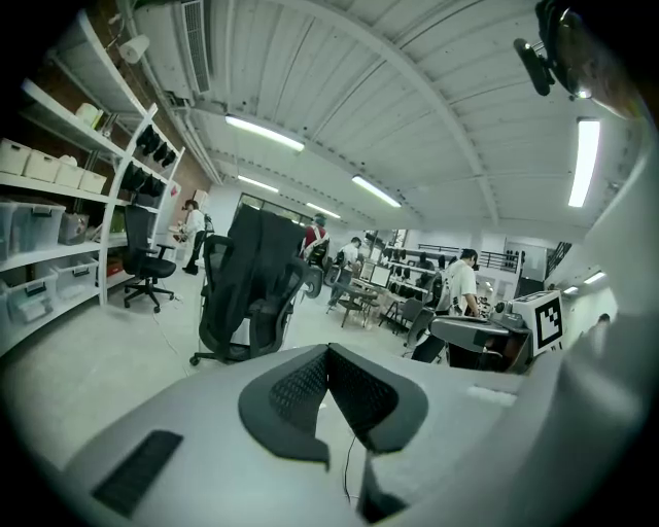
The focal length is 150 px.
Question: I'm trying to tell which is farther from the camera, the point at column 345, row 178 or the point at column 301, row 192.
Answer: My answer is the point at column 301, row 192.

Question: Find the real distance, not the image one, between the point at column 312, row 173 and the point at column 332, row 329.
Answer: My estimate is 11.6 feet.

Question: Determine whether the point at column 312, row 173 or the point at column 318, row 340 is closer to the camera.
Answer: It looks like the point at column 318, row 340 is nearer.

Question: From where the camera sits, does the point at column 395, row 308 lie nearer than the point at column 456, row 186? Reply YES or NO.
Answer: NO

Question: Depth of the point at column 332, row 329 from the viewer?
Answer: It's about 7.9 feet away.

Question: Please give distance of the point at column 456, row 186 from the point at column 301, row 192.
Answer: 13.5 feet or so.

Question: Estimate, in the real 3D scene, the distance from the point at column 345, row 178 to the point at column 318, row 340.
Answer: Roughly 11.0 feet in a straight line.

